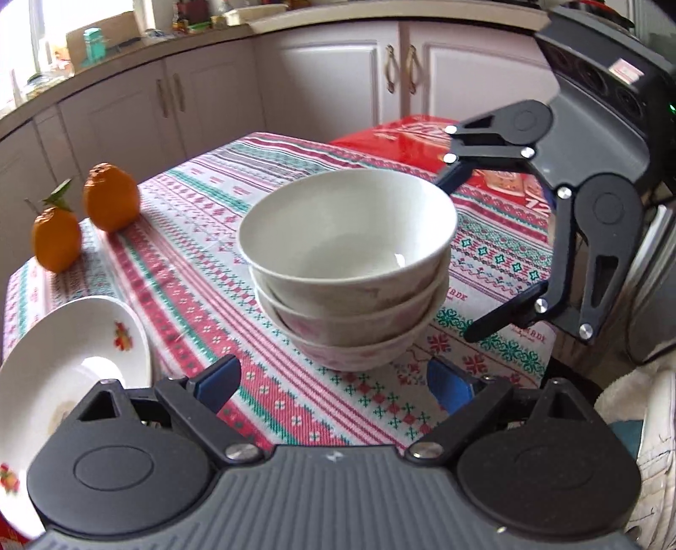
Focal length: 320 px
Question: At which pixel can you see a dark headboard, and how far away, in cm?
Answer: I can't tell, because I don't see any dark headboard.

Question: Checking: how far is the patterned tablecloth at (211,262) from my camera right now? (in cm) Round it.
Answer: About 28 cm.

